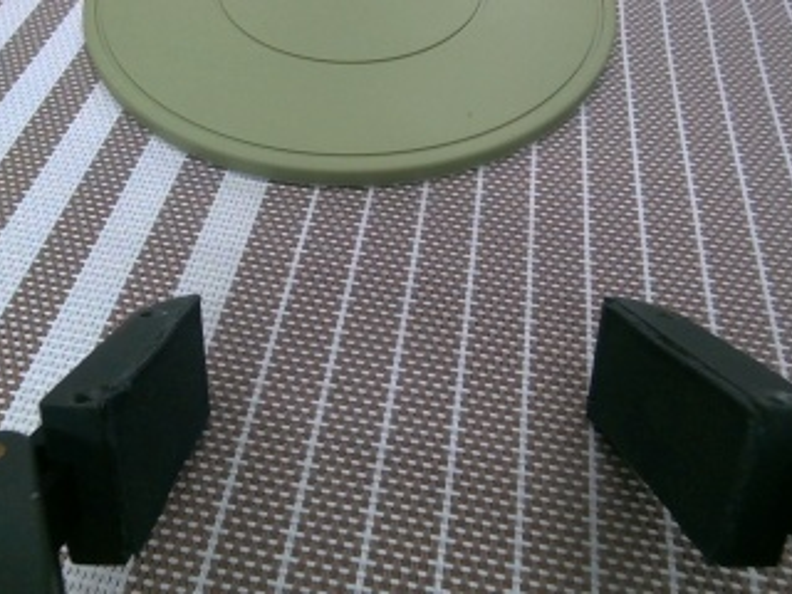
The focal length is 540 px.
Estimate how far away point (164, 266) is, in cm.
11.9
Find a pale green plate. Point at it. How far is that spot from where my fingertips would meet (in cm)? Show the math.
Where the fingertips would meet: at (397, 327), depth ≈ 11.2 cm
Pale green plate: at (318, 92), depth ≈ 14.0 cm
Forward = object depth − fingertip depth = 14.0 − 11.2 = 2.8 cm
Right of the fingertips ≈ -1.8 cm
Down from the fingertips ≈ -5.9 cm
Total distance = √(forward² + right² + down²) = √(2.8² + (-1.8)² + (-5.9)²) = 6.8 cm
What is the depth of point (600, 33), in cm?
15.3
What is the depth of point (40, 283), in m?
0.117
